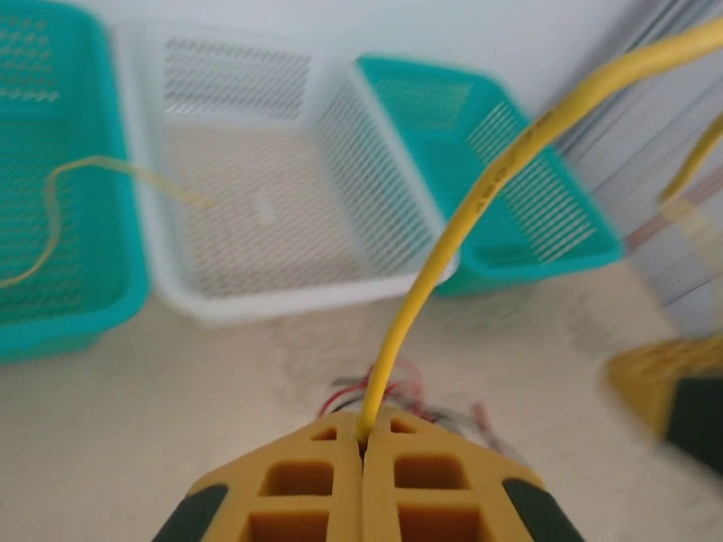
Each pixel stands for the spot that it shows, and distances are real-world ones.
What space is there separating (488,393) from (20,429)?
16.28 inches

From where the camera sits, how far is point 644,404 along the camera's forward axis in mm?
205

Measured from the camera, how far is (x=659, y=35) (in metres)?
0.709

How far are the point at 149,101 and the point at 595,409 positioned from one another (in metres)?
0.615

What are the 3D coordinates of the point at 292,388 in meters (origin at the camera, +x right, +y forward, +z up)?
(-0.058, 0.396, -0.109)

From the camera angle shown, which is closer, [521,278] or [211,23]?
[521,278]

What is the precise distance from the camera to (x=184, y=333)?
0.388 metres

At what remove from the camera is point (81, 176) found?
42.6cm

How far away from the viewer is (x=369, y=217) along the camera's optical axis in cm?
50.0

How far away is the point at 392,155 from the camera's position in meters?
0.478

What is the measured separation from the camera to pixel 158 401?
0.350 meters

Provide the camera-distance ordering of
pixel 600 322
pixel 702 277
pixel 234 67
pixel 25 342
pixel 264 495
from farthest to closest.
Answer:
pixel 702 277 → pixel 600 322 → pixel 234 67 → pixel 25 342 → pixel 264 495

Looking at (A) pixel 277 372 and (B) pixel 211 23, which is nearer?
(A) pixel 277 372

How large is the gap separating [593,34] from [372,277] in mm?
646

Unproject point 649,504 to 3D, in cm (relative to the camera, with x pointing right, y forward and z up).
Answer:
(31.4, 46.9, -25.4)

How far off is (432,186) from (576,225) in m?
0.241

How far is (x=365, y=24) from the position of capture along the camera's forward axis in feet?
1.990

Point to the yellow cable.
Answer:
(446, 237)
